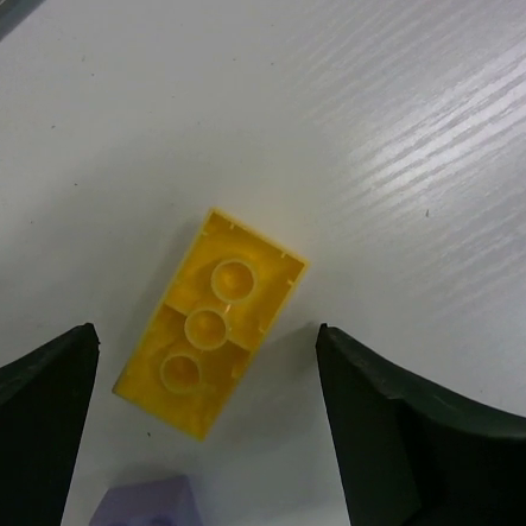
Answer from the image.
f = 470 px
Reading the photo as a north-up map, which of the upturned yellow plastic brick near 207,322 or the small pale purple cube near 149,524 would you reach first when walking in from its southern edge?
the small pale purple cube

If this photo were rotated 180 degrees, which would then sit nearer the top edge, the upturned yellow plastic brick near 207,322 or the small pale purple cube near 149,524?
the small pale purple cube

